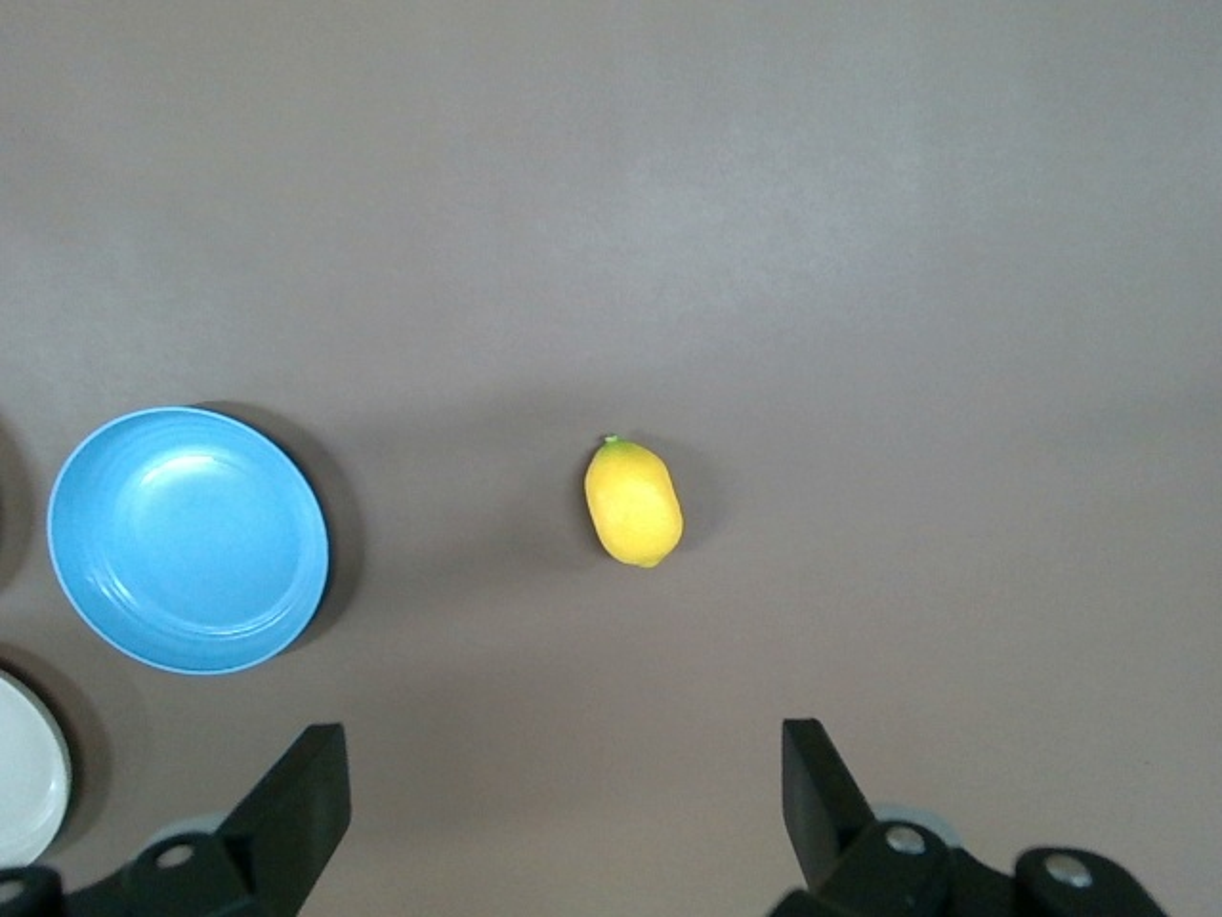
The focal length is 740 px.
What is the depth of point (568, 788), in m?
0.58
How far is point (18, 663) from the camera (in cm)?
55.7
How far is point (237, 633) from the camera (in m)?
0.54
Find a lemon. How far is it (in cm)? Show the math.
Pixel: (631, 491)
Edge pixels: (610, 435), (653, 566)
Apparent size = √((653 - 610)² + (566 - 435)²) = 138 px
True size ≈ 9.3 cm
Distance from the camera = focal length · true size / apparent size = 740 · 9.3 / 138 = 49.9 cm
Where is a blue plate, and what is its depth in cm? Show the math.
Pixel: (184, 526)
Edge pixels: (48, 540), (327, 540)
Apparent size = 327 - 48 = 279 px
True size ≈ 19.6 cm
Distance from the camera = focal length · true size / apparent size = 740 · 19.6 / 279 = 52.0 cm
